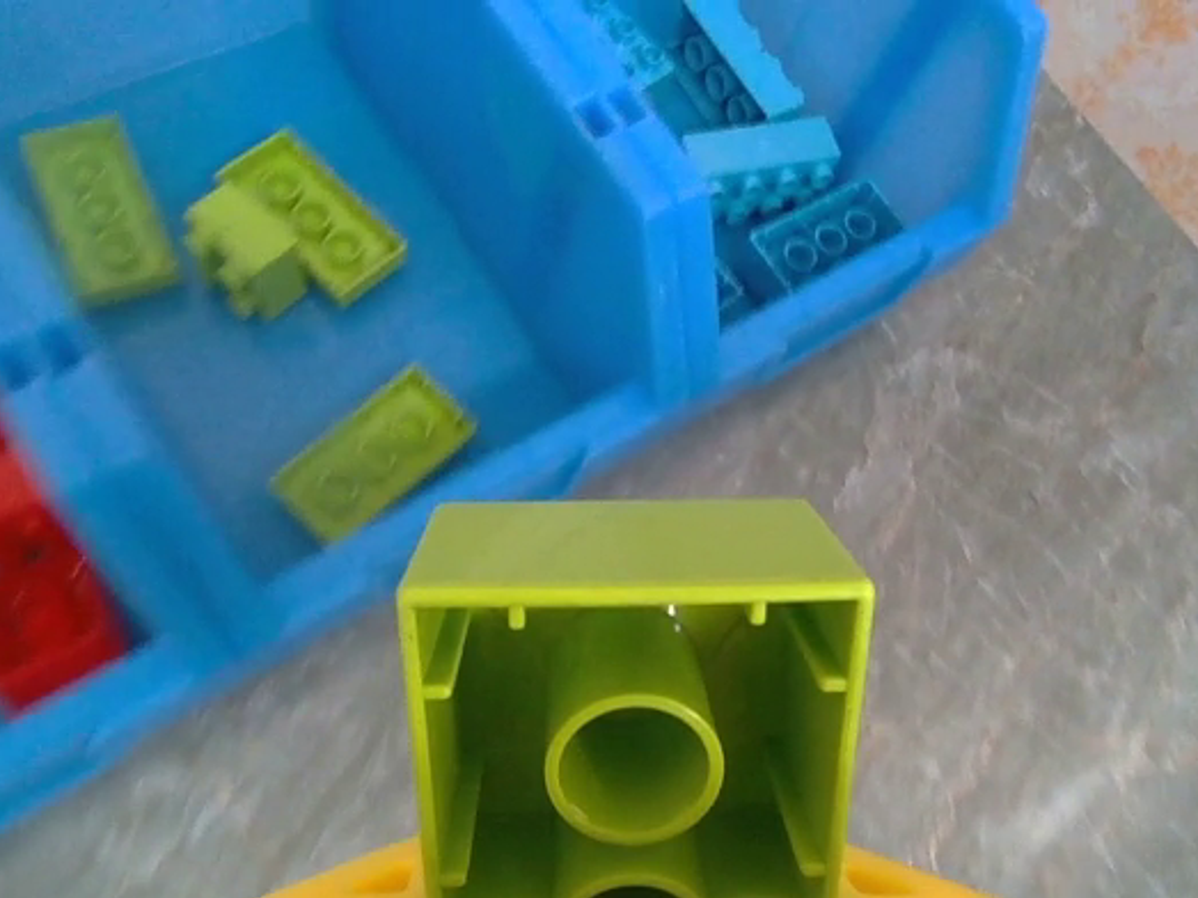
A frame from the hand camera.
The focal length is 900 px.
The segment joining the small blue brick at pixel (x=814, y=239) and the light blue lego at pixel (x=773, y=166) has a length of 32 millimeters.
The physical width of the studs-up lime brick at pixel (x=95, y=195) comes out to 33 millimeters.
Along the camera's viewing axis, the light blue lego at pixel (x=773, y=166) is 345 millimeters out.
